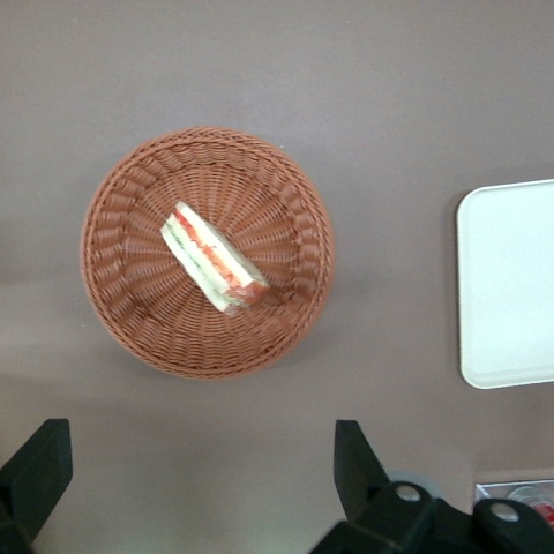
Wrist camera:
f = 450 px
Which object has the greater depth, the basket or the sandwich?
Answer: The basket.
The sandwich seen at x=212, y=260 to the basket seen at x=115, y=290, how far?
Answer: Just about 0.152 m.
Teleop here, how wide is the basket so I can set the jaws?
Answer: The basket: about 0.291 m.
